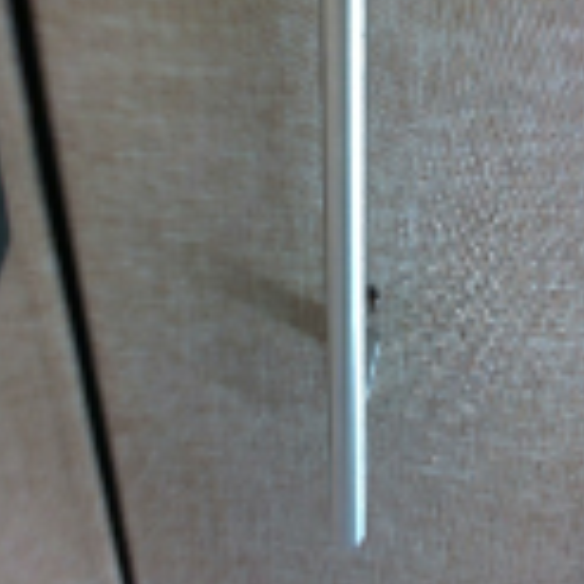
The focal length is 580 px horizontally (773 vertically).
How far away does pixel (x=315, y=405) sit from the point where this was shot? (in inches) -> 8.4 in
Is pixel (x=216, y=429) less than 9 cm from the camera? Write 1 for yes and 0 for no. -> 0
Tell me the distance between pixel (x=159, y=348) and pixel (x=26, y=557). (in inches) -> 4.4 in
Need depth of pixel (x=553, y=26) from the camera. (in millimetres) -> 156 mm
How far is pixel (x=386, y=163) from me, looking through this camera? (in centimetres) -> 17.5 cm
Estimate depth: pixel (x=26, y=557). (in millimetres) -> 261 mm
